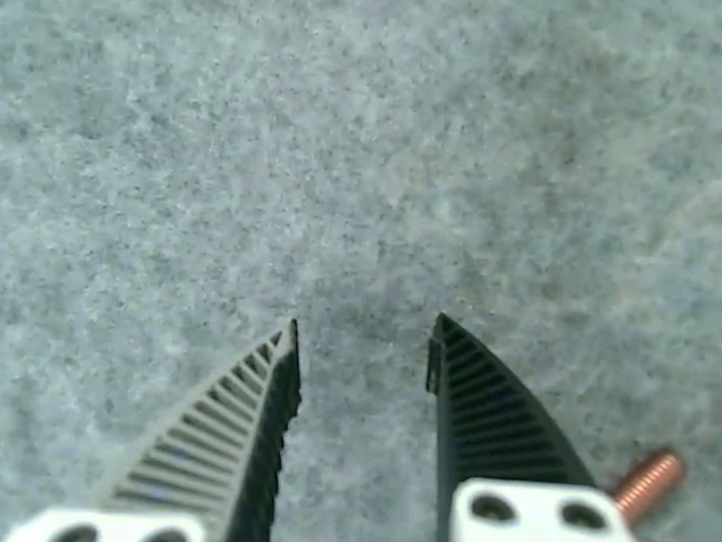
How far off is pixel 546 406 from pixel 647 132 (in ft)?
0.234

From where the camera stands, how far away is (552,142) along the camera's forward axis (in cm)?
13.1

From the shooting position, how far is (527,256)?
0.433ft

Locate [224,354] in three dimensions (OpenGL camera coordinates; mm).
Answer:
(-35, -21, -135)

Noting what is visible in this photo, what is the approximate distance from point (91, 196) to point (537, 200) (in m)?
0.111

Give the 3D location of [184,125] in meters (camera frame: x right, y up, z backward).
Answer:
(-0.045, 0.037, -0.137)

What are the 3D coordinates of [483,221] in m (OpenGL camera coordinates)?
(0.030, 0.012, -0.131)

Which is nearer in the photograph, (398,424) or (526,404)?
(526,404)

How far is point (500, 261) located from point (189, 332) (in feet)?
0.264

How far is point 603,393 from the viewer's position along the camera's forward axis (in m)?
0.134

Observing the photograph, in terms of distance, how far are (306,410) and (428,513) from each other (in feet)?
0.136

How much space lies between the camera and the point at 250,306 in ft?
0.441

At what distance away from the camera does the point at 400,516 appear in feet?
0.452

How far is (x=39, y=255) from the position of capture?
0.136 m

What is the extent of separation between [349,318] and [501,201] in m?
0.047

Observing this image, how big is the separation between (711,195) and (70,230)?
0.160 m

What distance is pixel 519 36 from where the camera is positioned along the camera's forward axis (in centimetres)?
13.1

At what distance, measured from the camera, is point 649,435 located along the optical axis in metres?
0.135

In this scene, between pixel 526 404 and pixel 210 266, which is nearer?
pixel 526 404

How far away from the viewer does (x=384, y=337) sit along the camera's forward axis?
13.3cm
